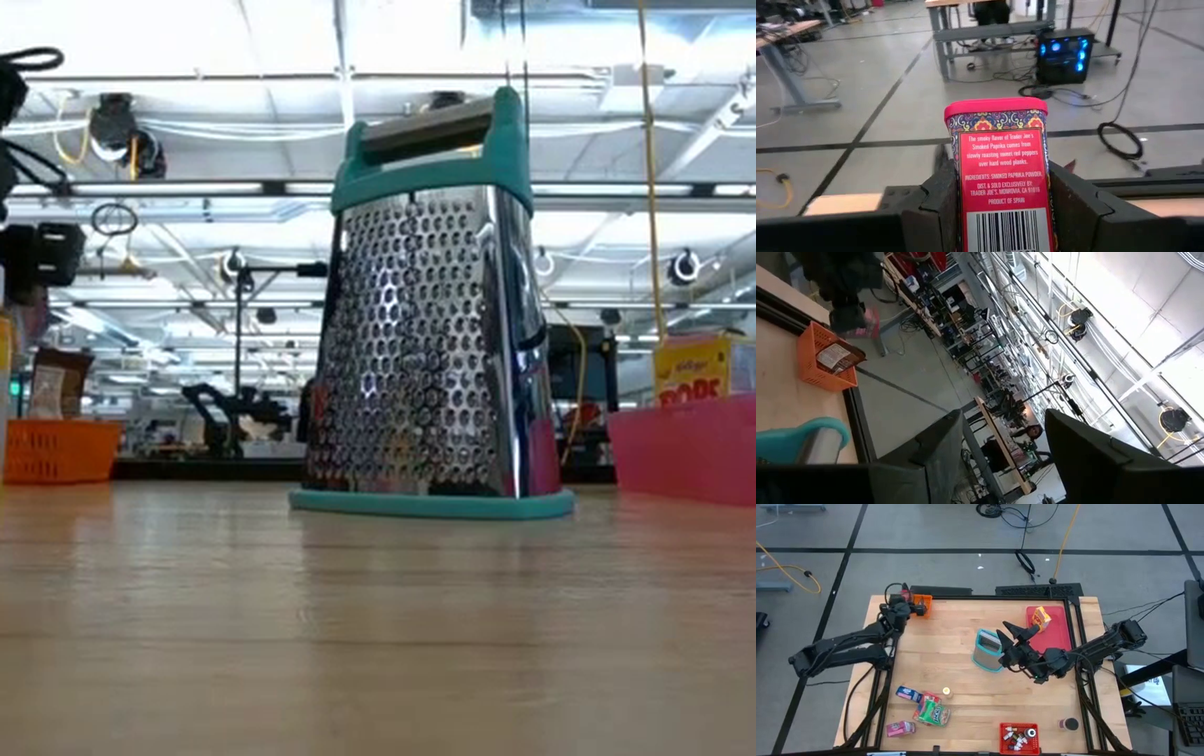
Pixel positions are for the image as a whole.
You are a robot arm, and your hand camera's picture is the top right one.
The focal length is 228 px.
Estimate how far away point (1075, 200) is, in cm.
7.0
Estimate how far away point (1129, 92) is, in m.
2.043
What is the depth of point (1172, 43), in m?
2.872
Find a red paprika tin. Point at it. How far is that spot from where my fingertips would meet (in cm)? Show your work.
Where the fingertips would meet: at (1002, 168), depth ≈ 11.0 cm
Red paprika tin: at (1000, 178), depth ≈ 8.6 cm
Forward = object depth - fingertip depth = 8.6 - 11.0 = -2.4 cm
Right of the fingertips ≈ -0.3 cm
Down from the fingertips ≈ 0.0 cm
Distance = √(forward² + right² + down²) = √((-2.4)² + (-0.3)² + 0.0²) = 2.4 cm
